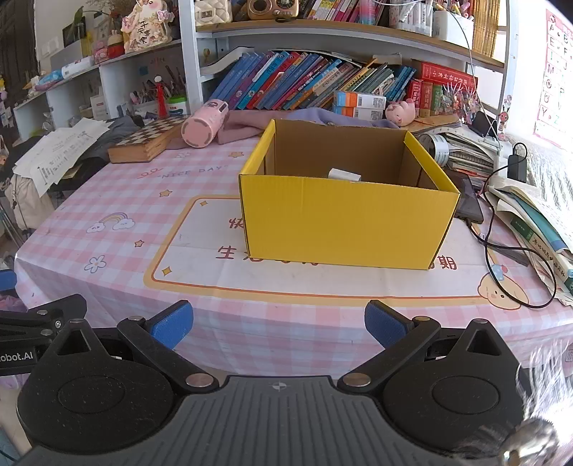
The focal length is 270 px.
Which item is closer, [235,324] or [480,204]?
[235,324]

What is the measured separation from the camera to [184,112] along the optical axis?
78.5 cm

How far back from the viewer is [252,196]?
275 millimetres

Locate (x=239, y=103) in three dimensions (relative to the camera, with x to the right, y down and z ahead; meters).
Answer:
(-0.120, -0.426, 0.758)

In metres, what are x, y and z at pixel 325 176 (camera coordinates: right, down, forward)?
(0.087, -0.113, 0.472)

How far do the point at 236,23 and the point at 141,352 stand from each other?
773 millimetres

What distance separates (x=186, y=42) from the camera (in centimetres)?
56.7

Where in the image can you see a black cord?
(501, 250)

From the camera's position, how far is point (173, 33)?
1.933 feet

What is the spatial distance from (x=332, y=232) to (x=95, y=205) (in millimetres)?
466

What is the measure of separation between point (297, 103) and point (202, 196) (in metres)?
0.482

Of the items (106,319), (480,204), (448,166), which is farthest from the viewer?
(448,166)

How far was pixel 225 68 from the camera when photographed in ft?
2.157

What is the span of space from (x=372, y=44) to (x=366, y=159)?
59.1cm

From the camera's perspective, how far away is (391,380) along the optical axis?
56 millimetres

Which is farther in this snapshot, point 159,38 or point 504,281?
point 159,38

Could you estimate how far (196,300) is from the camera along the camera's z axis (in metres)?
0.289

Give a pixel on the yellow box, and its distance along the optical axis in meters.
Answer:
(344, 218), 0.277 meters

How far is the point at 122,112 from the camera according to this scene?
33.18 inches
